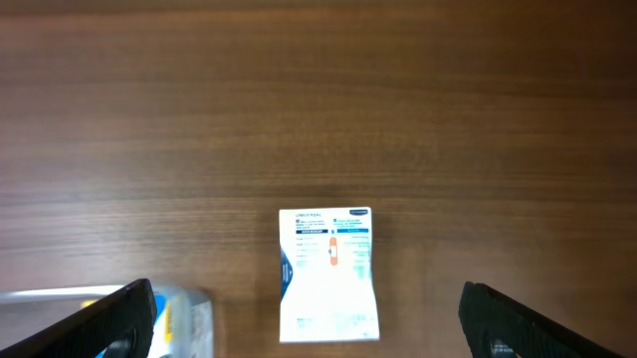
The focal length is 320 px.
<question>Measure how far the white carton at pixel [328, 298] is from the gripper's fingertips. Roughly is fine.</question>
<answer>Close to 7 inches.</answer>
